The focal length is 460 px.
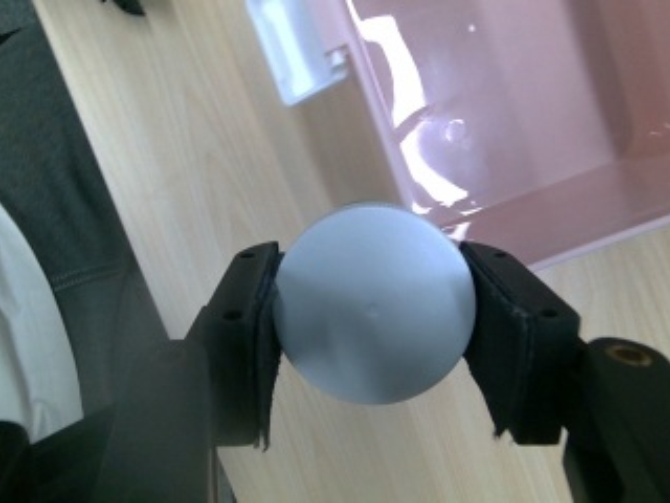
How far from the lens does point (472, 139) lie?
27.3 centimetres

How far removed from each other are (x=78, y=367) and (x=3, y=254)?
0.353ft

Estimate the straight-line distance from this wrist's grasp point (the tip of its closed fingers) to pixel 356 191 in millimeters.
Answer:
174

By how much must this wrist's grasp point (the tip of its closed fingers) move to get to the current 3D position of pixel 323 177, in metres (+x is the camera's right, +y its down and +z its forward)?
(-0.014, -0.052, 0.168)

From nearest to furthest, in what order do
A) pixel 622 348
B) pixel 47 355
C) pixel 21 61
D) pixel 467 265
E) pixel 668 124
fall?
pixel 622 348, pixel 467 265, pixel 668 124, pixel 21 61, pixel 47 355

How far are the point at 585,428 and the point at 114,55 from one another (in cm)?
30.8

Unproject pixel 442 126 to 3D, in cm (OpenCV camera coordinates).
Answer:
(6.4, -7.4, 27.3)

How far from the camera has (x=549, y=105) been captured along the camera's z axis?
26.8cm

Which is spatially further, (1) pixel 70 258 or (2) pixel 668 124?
(1) pixel 70 258

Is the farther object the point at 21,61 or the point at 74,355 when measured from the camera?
the point at 74,355

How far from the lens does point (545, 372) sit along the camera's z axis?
2.95 inches

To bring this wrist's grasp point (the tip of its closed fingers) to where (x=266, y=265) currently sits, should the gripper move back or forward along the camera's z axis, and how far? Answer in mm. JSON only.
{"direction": "back", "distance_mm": 17}

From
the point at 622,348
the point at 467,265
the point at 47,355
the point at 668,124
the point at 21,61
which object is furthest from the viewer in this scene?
the point at 47,355

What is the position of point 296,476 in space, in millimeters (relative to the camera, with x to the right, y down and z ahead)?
(-27, 156, 313)

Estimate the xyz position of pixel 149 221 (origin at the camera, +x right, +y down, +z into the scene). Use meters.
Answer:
(-0.119, -0.019, 0.290)

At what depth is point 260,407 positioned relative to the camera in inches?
3.08

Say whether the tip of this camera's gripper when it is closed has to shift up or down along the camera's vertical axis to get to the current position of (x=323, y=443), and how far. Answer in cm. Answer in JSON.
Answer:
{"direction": "down", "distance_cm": 12.4}

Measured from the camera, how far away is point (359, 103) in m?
0.274

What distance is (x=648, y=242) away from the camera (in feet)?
0.919

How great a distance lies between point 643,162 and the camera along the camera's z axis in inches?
10.11

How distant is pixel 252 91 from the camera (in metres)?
0.276

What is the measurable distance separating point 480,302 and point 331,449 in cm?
25.4

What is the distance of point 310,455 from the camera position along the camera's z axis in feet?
1.019

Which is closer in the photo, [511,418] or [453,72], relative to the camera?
[511,418]

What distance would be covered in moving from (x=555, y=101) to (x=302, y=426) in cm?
25.9

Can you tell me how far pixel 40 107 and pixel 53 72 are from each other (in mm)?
28

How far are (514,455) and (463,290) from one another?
27.0 centimetres
